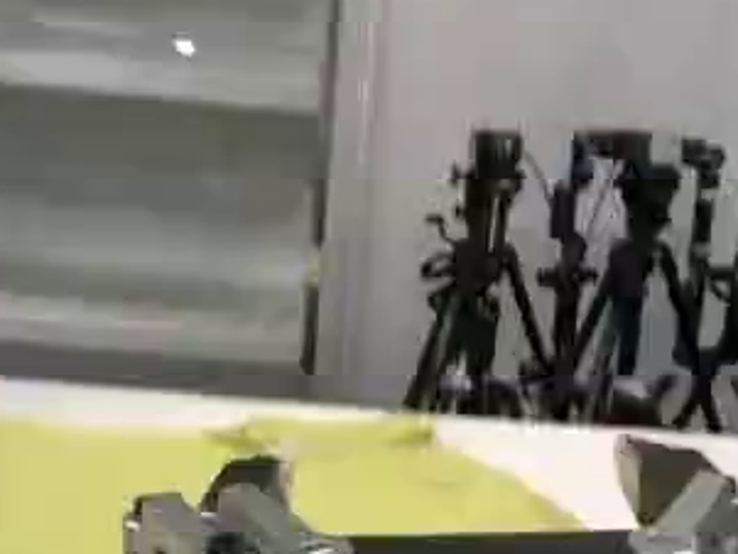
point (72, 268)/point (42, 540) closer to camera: point (42, 540)
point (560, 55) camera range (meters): 1.70
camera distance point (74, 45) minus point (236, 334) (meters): 0.35
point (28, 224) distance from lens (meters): 1.57
